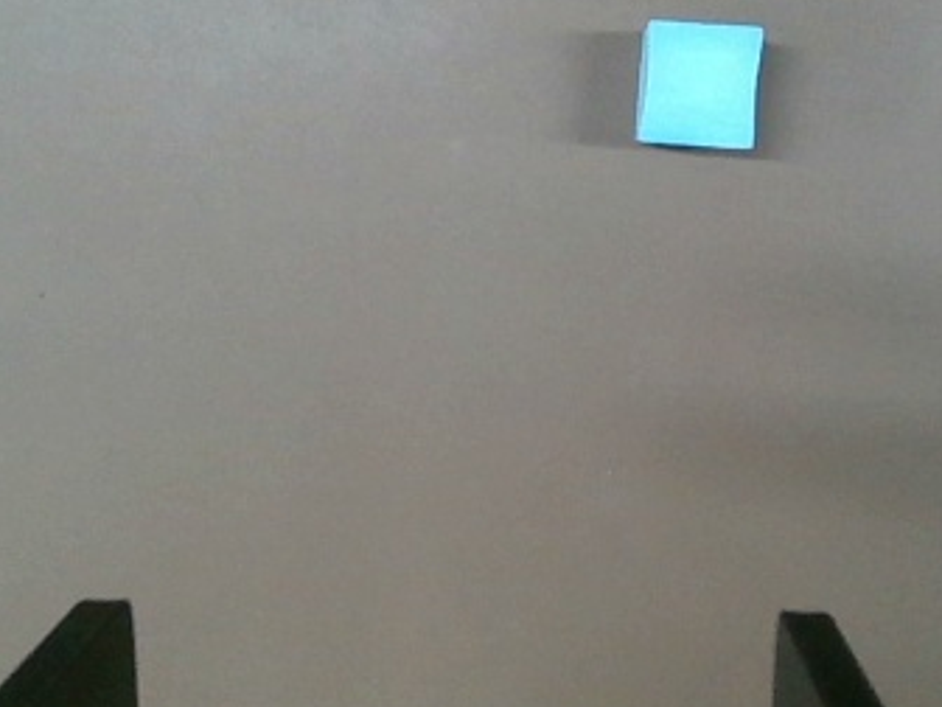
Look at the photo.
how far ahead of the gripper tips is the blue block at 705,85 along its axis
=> 39.7 cm forward.
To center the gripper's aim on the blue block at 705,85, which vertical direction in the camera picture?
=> It's up.
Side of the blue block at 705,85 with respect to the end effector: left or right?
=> Hmm, right.
